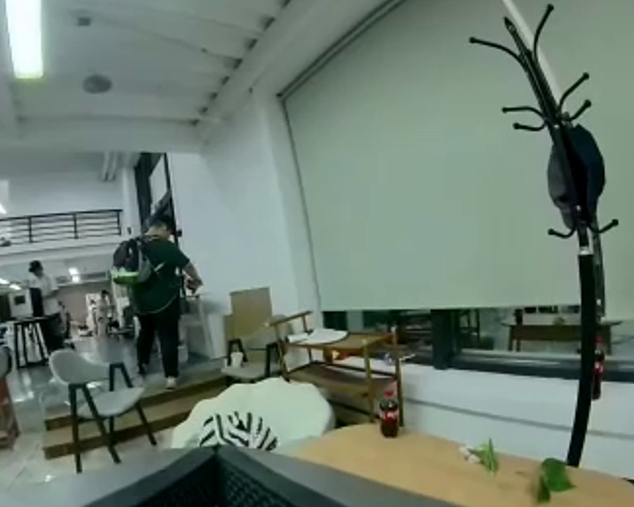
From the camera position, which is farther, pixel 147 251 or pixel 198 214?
pixel 198 214

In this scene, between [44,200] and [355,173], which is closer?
[355,173]

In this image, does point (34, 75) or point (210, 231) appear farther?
point (210, 231)

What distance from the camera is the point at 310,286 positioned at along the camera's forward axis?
2.254 metres

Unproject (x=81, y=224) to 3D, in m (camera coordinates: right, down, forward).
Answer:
(-3.916, -0.630, 4.029)

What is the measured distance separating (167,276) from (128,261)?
1.170ft

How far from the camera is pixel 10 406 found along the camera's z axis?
1293 millimetres

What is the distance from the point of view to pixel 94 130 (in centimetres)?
213.9

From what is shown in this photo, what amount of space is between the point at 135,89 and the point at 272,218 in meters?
1.615

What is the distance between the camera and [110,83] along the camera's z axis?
150.0cm

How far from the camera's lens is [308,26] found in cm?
179.3

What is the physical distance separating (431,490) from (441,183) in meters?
1.400

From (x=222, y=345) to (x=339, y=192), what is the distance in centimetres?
191.8

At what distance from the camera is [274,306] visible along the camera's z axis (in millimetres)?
2359

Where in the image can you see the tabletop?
[482,488]

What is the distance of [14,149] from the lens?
169.2 centimetres

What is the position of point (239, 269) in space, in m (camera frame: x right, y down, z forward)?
(-0.702, 0.136, 2.688)

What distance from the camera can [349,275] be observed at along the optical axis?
2092 millimetres
